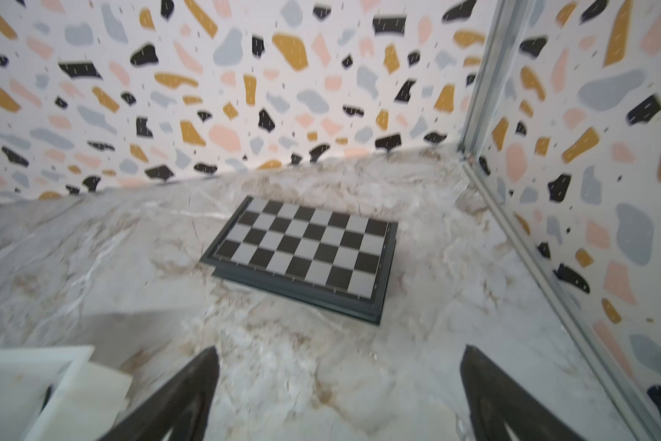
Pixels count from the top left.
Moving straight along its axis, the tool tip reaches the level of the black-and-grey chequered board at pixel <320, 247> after 21.9 centimeters.
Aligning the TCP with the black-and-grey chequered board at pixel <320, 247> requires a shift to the left.
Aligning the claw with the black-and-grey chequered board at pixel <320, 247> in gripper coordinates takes 3.1 centimeters left and 9.1 centimeters down.
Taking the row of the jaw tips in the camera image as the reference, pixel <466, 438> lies below it.
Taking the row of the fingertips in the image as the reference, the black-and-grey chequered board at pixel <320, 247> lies above it.
